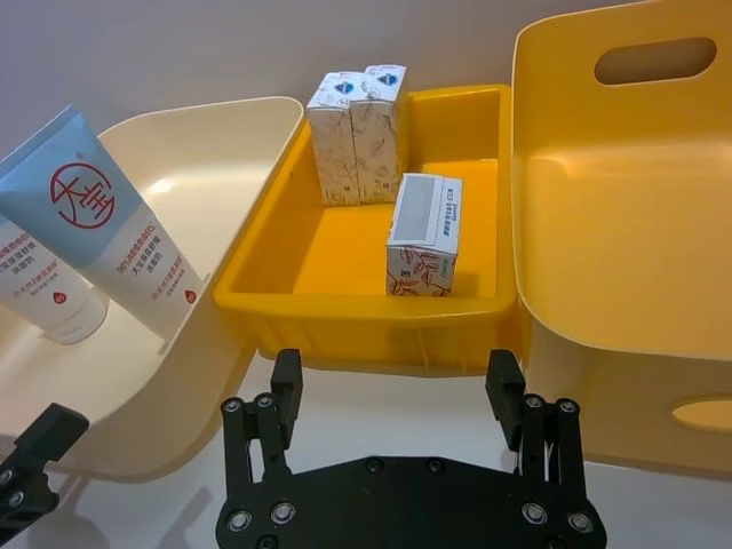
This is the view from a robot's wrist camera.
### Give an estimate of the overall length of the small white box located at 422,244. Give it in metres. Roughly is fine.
0.07

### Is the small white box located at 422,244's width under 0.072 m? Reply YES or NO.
YES

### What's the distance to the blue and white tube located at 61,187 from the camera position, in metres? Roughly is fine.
0.24

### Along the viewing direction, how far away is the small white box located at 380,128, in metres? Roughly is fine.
0.35

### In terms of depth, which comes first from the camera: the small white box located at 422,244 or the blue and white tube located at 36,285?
small white box

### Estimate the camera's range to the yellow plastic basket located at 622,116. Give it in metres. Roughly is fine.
0.37

